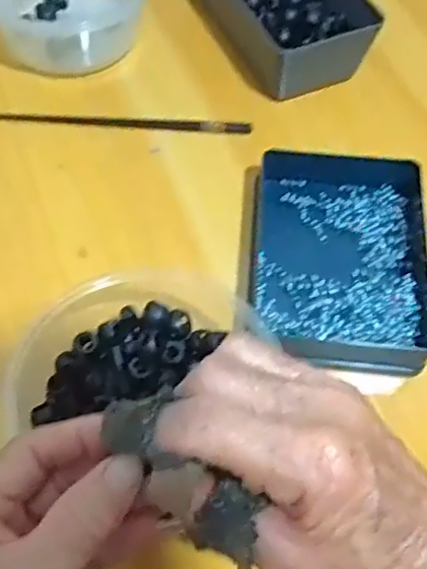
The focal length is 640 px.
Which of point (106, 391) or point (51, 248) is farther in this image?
point (51, 248)

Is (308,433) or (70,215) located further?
(70,215)

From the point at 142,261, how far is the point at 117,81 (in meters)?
0.17

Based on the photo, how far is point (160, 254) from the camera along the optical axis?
436 mm

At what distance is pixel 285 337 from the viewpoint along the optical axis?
0.39 m

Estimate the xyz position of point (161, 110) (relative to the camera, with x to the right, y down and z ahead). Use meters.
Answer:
(-0.041, -0.133, 0.501)

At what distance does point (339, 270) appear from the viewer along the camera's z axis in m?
0.42

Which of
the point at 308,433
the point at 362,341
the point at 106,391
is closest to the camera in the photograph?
the point at 308,433

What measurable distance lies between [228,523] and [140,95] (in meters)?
0.38

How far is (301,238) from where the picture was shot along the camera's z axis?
43.8 centimetres

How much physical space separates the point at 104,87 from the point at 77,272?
0.18m

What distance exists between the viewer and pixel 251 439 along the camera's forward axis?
0.691ft

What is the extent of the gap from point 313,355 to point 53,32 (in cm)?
33.3

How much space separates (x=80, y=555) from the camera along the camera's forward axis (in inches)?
8.47

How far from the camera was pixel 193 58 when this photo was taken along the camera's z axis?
53.5 cm

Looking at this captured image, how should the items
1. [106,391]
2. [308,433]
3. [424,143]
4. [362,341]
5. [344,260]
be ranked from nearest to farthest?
[308,433], [106,391], [362,341], [344,260], [424,143]

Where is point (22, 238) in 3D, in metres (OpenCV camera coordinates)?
(-0.133, -0.032, 0.436)

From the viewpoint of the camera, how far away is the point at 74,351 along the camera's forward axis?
35.1 centimetres

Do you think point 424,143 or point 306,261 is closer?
point 306,261

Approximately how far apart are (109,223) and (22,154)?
0.09m

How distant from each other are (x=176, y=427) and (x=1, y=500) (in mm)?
78

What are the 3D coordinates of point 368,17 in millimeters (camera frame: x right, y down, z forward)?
(115, -199, 506)

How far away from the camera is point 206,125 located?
19.35 inches
